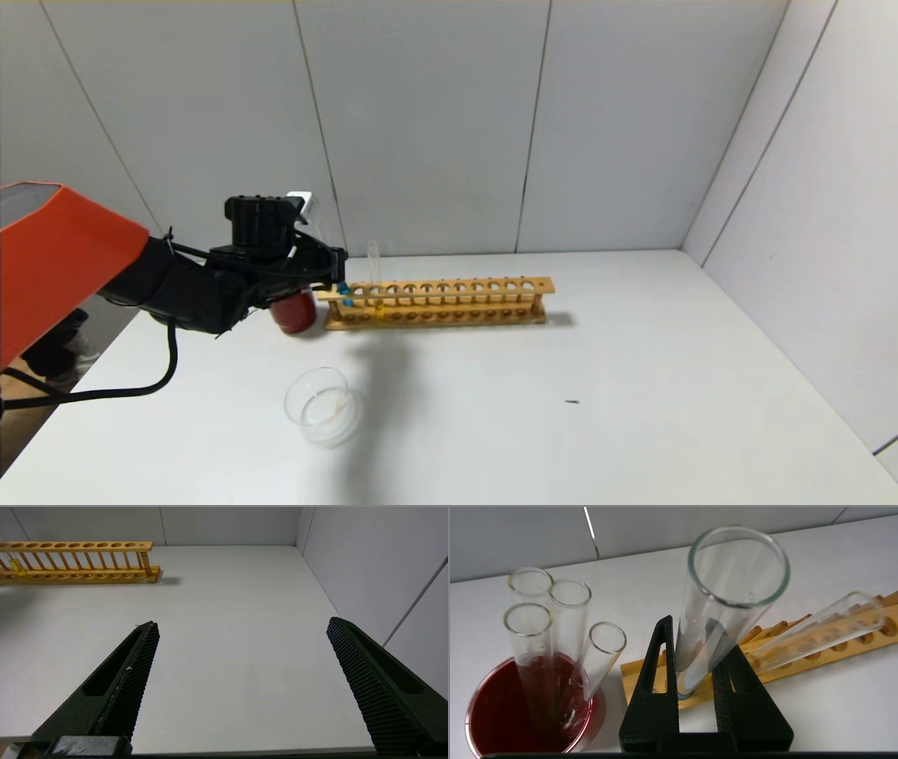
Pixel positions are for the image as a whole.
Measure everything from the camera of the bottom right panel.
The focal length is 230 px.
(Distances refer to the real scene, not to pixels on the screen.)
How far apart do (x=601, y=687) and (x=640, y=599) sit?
0.120 metres

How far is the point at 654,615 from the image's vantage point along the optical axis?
0.289 meters

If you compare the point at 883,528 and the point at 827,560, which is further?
the point at 883,528

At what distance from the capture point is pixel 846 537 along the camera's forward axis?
38.1cm

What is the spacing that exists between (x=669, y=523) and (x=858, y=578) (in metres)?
0.304

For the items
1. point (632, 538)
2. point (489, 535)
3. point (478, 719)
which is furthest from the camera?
point (632, 538)

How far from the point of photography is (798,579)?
33.5cm

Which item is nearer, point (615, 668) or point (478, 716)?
point (478, 716)

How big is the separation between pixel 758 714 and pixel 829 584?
352mm

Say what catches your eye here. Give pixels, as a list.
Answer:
- wooden rack (800, 661)
- clear tube (817, 633)
- blue test tube (715, 622)

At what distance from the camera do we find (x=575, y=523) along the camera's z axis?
0.258 meters

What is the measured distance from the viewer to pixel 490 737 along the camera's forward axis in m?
0.159

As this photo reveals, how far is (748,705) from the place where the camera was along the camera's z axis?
75 millimetres

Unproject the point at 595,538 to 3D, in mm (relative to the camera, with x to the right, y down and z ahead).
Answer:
(-97, -118, 285)

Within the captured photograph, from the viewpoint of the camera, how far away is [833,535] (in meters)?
0.379

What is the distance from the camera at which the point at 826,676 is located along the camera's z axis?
0.921 ft

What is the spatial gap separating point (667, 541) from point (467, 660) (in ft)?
0.931

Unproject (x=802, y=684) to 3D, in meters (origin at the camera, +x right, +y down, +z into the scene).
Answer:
(0.159, 0.065, 0.273)
